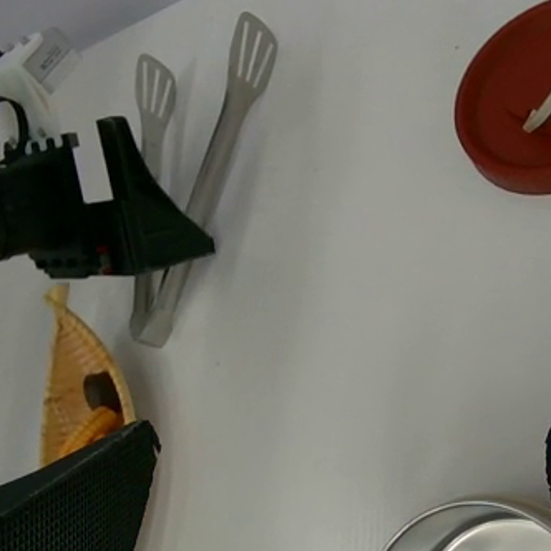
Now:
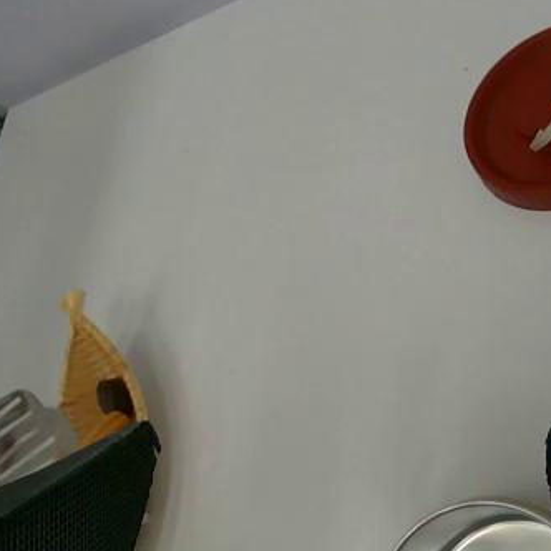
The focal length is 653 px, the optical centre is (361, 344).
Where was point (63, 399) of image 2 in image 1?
[49, 394]
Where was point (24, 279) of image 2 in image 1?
[11, 272]
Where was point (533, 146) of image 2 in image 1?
[526, 127]
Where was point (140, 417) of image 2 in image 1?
[127, 413]
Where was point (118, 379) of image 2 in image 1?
[104, 373]
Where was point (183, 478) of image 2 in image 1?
[172, 475]
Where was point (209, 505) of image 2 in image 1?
[199, 502]
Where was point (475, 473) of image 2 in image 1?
[468, 469]
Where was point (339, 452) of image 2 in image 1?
[329, 447]
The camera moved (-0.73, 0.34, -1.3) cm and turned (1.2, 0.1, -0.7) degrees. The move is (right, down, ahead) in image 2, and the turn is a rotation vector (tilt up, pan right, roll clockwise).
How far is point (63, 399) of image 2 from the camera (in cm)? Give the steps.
Same point in image 1: (49, 394)
Lens distortion: small
With the camera's turn undone = (49, 394) rotated by (-1.2, -0.1, 0.7) degrees = (46, 404)
Shift in x = 46 − 63 = -17 px
Pixels from centre = 46 − 361 = -315 px
Depth = (focal length × move right − pixels from centre × move ahead) ÷ shift = (653 × (-0.73) − (-315) × (-1.3)) ÷ (-17) = (-476.69 − 409.5) ÷ (-17) = -886.19 ÷ (-17) = 52.1 cm
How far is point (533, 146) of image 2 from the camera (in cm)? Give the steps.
Same point in image 1: (526, 127)
Lens distortion: small
With the camera's turn undone = (526, 127) rotated by (-1.2, -0.1, 0.7) degrees = (526, 144)
Shift in x = 526 − 533 = -7 px, too small to triangulate
Estimated depth ≈ 36.9 cm
